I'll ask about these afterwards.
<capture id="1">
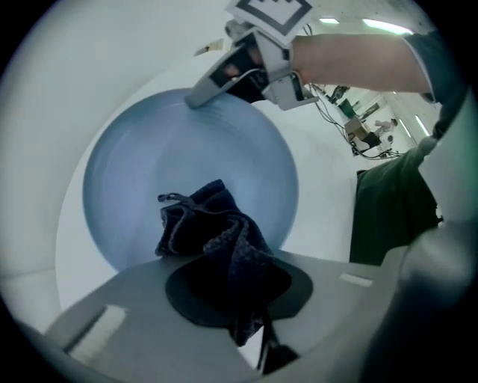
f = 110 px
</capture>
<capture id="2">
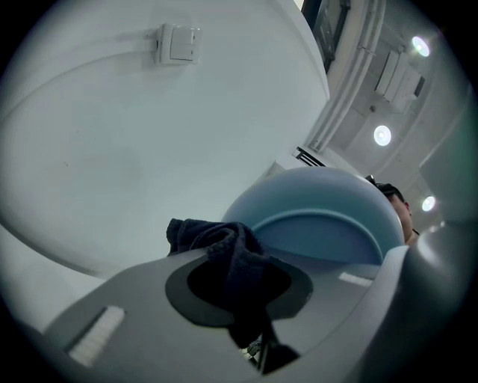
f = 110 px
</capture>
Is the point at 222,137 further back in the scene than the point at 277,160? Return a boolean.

false

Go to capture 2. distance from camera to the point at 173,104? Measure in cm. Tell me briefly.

Approximately 22.3 cm.

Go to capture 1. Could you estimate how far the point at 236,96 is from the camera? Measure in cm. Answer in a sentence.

I'd estimate 13.1 cm.

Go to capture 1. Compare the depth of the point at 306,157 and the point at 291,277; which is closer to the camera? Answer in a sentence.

The nearer one is the point at 291,277.

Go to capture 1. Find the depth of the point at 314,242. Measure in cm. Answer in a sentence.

It's 26.0 cm away.

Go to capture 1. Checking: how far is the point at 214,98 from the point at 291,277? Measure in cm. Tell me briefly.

roughly 20.2 cm

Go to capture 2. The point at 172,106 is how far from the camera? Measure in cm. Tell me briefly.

22.6 cm.

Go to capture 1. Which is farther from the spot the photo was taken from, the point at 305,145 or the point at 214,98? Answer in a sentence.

It's the point at 305,145.

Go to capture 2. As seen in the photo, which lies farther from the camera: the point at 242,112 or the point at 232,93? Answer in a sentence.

That would be the point at 242,112.

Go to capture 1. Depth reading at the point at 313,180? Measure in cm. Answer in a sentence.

It's roughly 26.2 cm from the lens.

